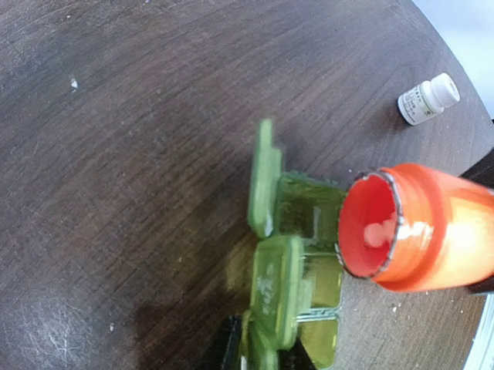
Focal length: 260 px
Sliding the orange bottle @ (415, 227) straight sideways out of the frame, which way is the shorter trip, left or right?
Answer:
right
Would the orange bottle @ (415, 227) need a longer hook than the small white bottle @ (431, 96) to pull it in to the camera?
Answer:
no
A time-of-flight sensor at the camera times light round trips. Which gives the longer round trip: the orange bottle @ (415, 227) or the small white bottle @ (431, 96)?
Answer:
the small white bottle
